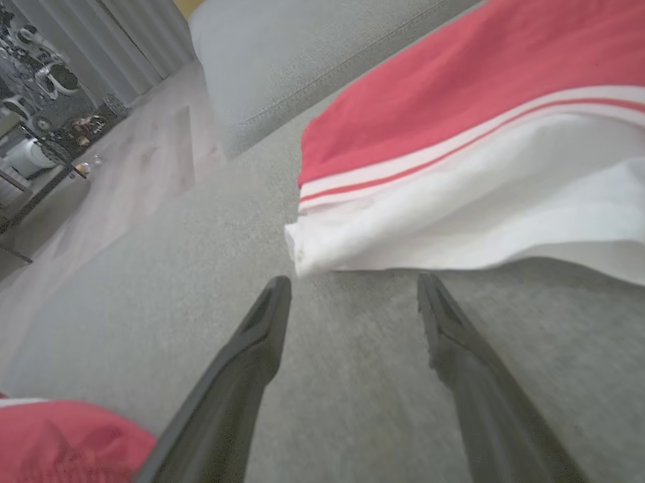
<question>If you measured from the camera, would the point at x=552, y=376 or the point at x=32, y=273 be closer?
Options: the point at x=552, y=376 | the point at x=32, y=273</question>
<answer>the point at x=552, y=376</answer>
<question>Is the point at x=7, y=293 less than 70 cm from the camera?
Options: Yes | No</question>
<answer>No</answer>
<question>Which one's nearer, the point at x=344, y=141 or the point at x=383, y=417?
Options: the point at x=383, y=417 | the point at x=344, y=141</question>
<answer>the point at x=383, y=417</answer>
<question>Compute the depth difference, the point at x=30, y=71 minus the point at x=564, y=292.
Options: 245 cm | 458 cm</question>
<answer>245 cm</answer>
